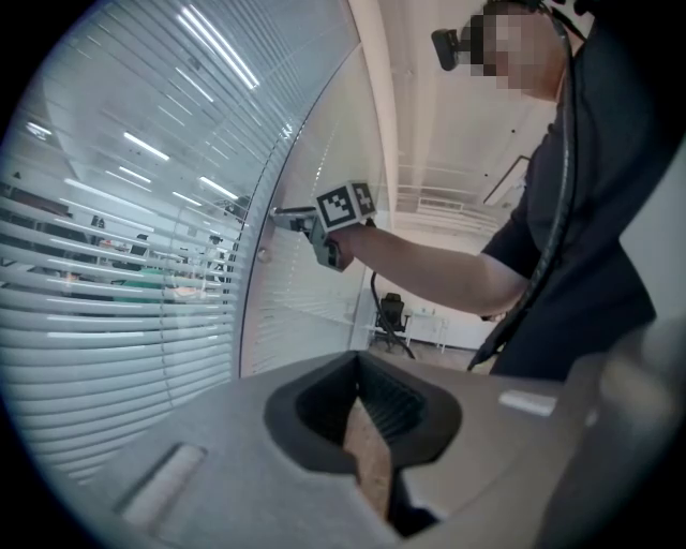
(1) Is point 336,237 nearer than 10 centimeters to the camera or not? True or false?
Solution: False
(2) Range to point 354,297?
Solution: 122.2 centimeters
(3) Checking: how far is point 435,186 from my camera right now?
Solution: 269.8 centimeters
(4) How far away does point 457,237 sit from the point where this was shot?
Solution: 313.5 centimeters
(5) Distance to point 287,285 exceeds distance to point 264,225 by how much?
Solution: 12.2 centimeters
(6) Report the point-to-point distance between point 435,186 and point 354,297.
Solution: 290.5 centimeters
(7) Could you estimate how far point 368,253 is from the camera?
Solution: 26.9 centimeters
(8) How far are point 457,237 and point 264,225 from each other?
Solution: 389.5 centimeters
